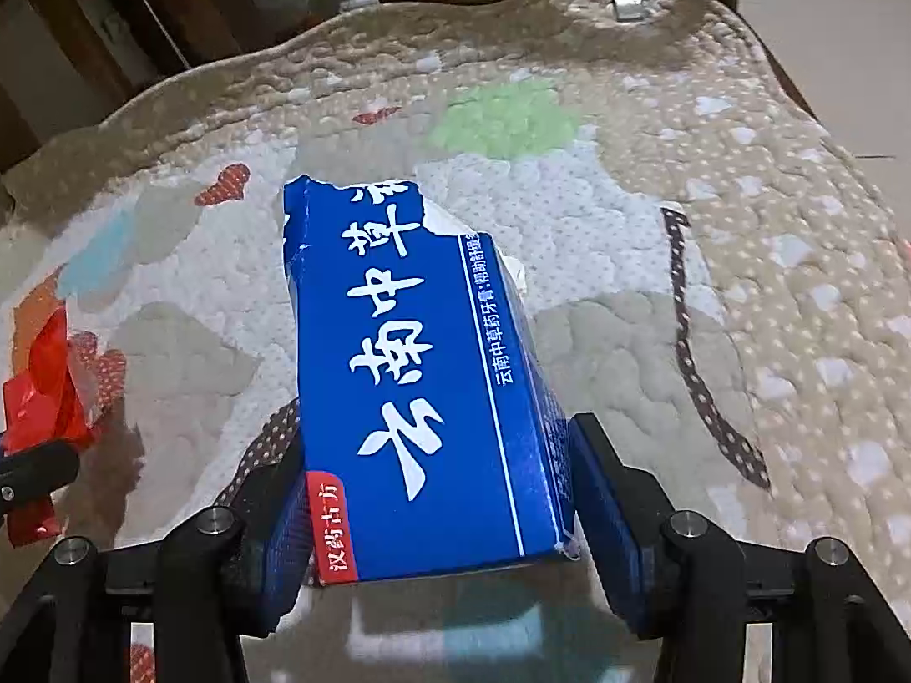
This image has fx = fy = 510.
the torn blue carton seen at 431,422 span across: 4.7 cm.
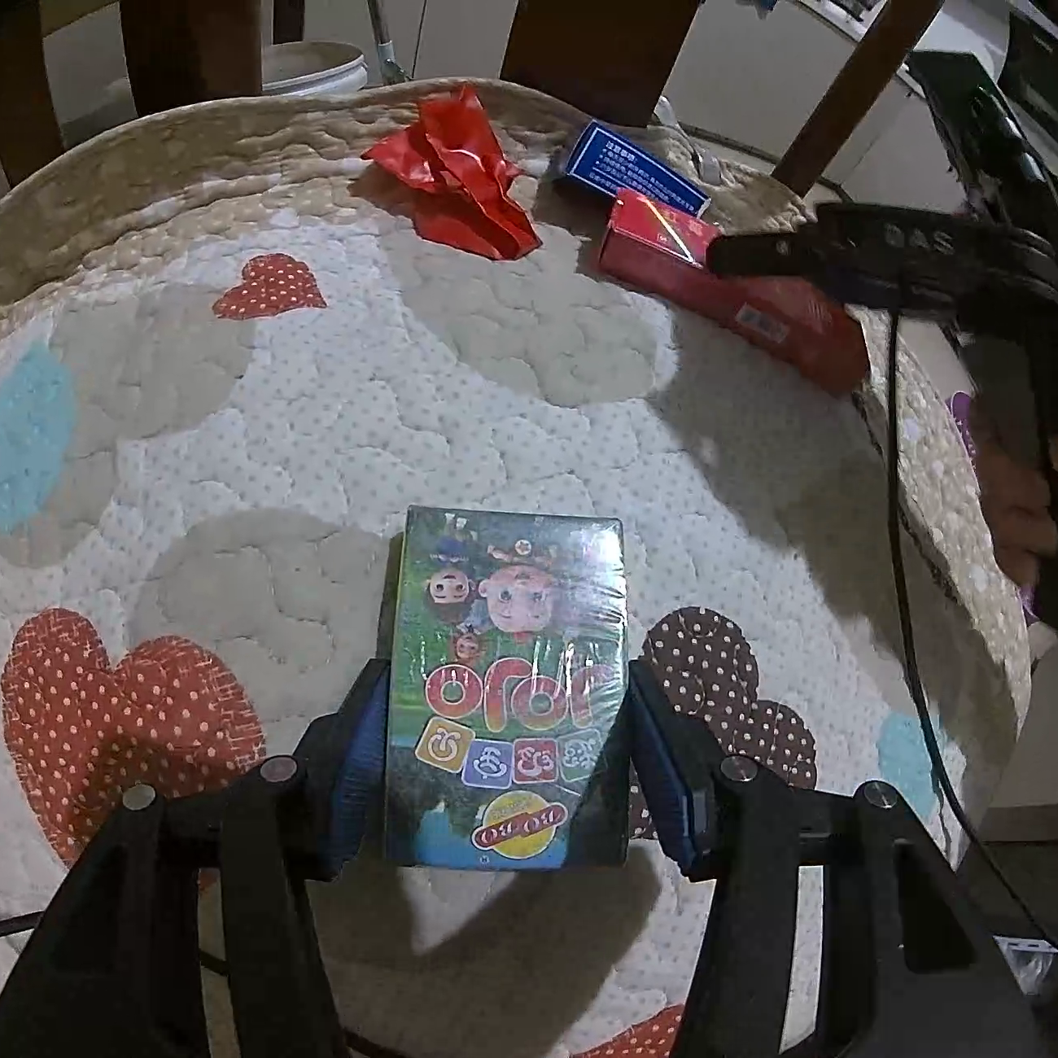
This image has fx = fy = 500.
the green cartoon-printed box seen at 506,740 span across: 5.1 cm.
